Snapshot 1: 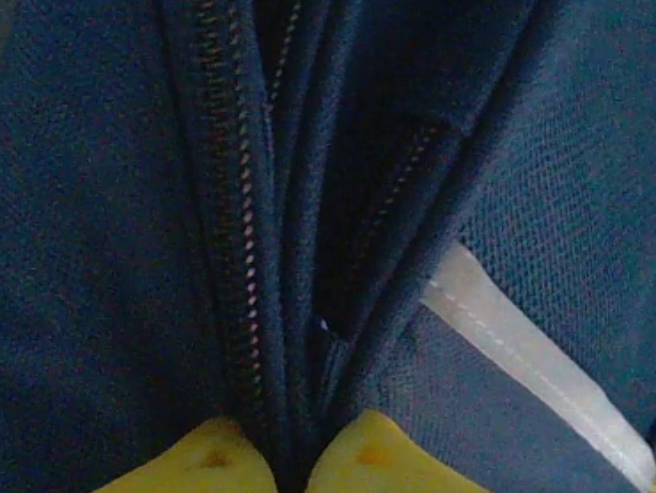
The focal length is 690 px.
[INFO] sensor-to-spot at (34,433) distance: 4.0 inches.
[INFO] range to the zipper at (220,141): 3.1 inches.
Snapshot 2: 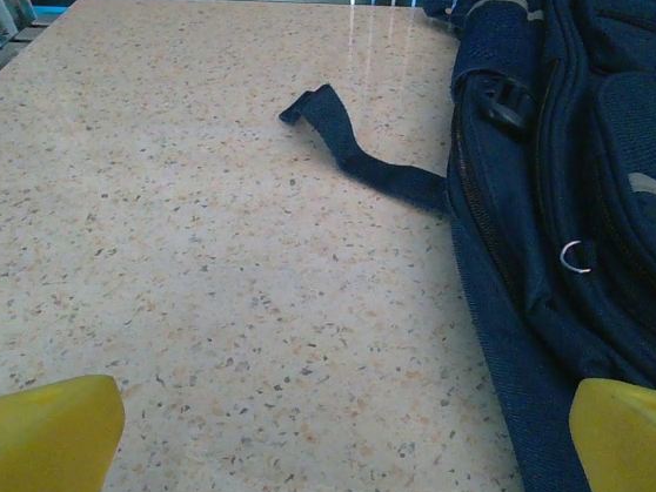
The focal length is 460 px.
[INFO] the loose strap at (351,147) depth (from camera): 10.2 inches.
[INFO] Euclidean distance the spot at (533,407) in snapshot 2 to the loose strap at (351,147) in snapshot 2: 6.5 inches.
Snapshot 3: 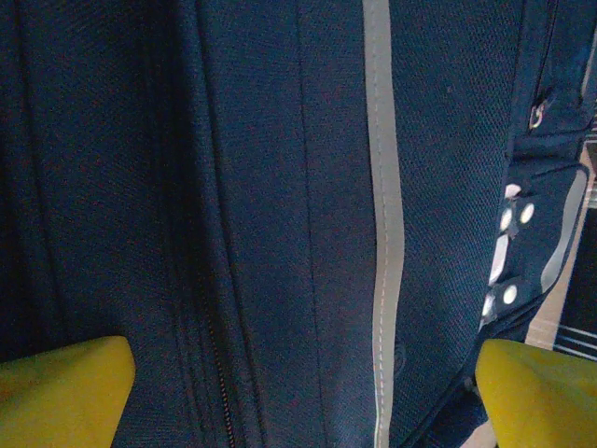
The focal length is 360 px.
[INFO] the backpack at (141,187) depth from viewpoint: 3.5 inches.
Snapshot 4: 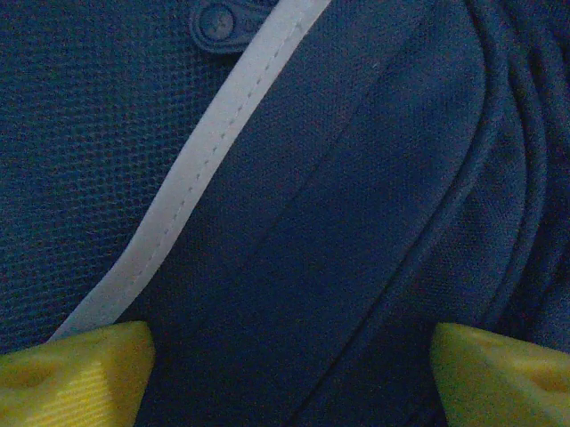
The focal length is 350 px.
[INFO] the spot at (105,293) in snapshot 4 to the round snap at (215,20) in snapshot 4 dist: 2.8 inches.
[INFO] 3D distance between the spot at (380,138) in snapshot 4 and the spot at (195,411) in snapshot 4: 3.5 inches.
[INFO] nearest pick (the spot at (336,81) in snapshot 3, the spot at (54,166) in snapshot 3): The spot at (54,166) in snapshot 3.
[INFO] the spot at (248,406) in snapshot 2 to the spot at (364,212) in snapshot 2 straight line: 4.4 inches.
